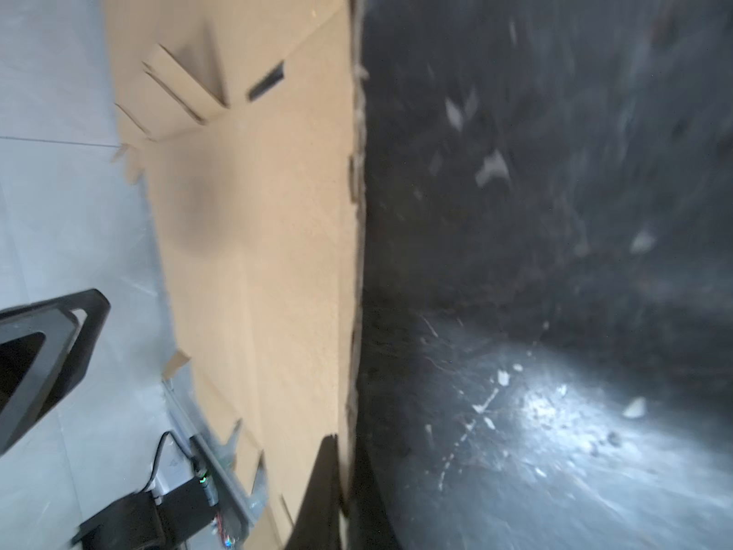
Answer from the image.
range the surface at 609,167 to the surface at 34,509: 901 millimetres
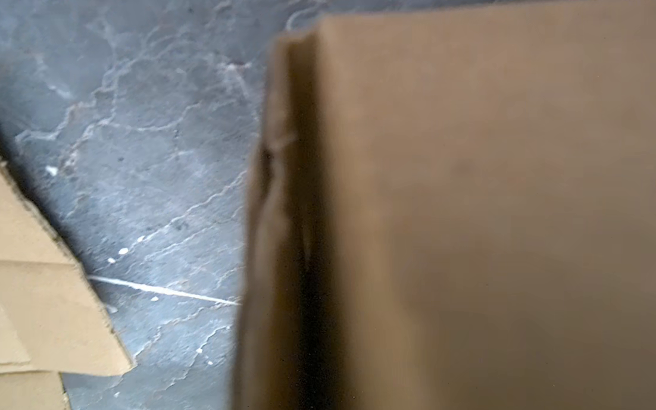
range the surface at 28,288 to the surface at 221,257: 69 millimetres
